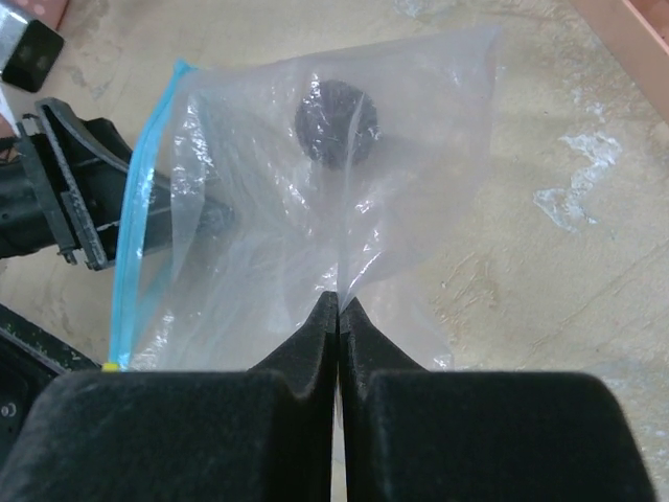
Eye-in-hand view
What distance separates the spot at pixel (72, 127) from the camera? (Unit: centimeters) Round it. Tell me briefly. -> Approximately 23 cm.
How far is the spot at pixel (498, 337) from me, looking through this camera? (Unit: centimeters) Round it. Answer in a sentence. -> I'd say 26 cm.
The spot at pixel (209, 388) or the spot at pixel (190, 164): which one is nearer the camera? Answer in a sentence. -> The spot at pixel (209, 388) is the nearer one.
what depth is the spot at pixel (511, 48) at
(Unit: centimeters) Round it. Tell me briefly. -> 26 cm, roughly.
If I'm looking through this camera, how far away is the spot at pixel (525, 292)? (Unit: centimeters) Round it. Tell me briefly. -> Close to 25 cm.
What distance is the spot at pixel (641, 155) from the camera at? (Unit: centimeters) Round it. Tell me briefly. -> 23 cm or so.
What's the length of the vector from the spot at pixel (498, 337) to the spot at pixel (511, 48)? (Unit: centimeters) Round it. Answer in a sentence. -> It comes to 18 cm.
